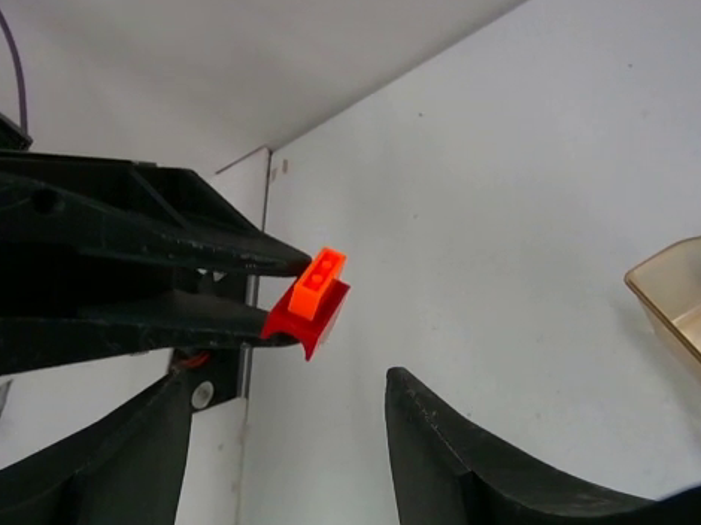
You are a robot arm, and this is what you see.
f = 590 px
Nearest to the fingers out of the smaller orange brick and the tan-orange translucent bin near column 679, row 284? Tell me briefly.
Closest is the smaller orange brick.
